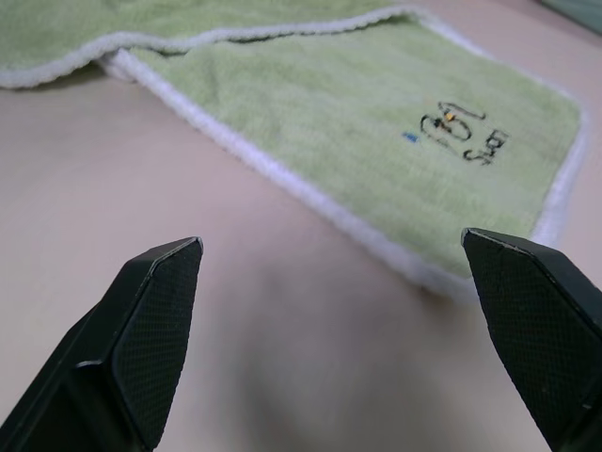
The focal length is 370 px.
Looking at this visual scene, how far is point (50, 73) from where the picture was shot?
201 millimetres

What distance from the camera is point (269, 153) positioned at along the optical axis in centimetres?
19.5

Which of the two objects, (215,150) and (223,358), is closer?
(223,358)

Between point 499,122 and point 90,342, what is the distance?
271 millimetres

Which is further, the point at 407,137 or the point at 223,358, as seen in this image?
the point at 407,137

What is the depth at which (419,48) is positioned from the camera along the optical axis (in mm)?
304

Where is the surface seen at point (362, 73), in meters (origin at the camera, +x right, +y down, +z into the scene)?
(0.047, -0.108, 0.264)

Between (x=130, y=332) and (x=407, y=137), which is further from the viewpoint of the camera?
(x=407, y=137)

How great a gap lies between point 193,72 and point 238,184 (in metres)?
0.089

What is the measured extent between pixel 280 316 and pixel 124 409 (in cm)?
8.8

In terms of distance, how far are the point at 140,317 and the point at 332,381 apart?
0.088 meters

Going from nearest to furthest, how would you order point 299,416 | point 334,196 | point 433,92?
point 299,416, point 334,196, point 433,92

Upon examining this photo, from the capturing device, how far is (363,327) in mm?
146

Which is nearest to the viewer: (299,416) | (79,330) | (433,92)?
(79,330)

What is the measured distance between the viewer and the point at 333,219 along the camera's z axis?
0.176 metres

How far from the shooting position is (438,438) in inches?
4.68

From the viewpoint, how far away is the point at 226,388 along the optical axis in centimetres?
12.6

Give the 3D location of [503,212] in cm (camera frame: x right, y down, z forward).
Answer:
(11.0, -0.7, 19.7)

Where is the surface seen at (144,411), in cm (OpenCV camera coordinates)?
(-2.7, 3.2, 6.4)

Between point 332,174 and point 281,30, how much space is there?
0.147 metres

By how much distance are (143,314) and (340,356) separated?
0.090m

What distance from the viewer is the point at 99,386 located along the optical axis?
0.056 meters

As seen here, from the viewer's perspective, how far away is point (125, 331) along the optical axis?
0.060 m
